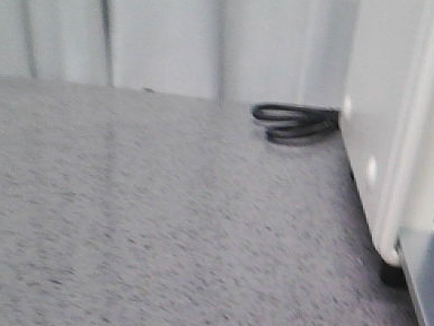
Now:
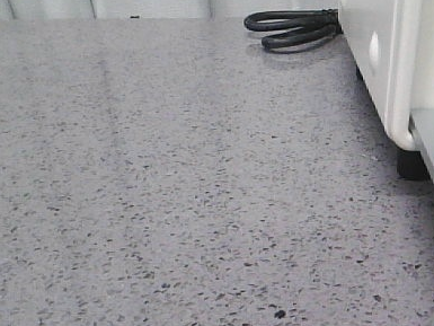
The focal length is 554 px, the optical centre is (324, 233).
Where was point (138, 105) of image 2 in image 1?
[144, 182]
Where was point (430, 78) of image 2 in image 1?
[417, 205]
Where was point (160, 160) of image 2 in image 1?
[161, 242]
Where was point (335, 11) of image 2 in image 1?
[336, 113]
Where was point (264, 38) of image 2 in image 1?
[267, 128]
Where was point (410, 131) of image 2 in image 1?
[396, 249]
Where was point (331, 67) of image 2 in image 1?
[327, 162]
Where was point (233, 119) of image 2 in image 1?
[233, 206]
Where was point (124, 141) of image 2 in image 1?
[128, 218]
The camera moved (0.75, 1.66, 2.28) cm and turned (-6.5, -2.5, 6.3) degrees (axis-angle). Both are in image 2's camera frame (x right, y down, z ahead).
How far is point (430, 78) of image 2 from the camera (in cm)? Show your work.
Match in image 1: (417, 205)
Lens distortion: small
Corrected for the turn = (417, 205) rotated by (6.5, 2.5, -6.3) degrees = (436, 129)
Parallax in y = 129 − 78 = 51 px
Pixels from centre = 129 − 233 = -104 px
Depth = (focal length × move down − pixels from centre × move ahead) ÷ parallax = (554 × 1.66 − (-104) × 2.28) ÷ 51 = (919.64 − (-237.12)) ÷ 51 = 1156.76 ÷ 51 = 22.7 cm
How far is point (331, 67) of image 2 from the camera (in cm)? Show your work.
Match in image 1: (327, 162)
Lens distortion: small
Corrected for the turn = (327, 162) rotated by (6.5, 2.5, -6.3) degrees = (340, 96)
Parallax in y = 96 − 67 = 29 px
Pixels from centre = 96 − 233 = -137 px
Depth = (focal length × move down − pixels from centre × move ahead) ÷ parallax = (554 × 1.66 − (-137) × 2.28) ÷ 29 = (919.64 − (-312.36)) ÷ 29 = 1232 ÷ 29 = 42.5 cm
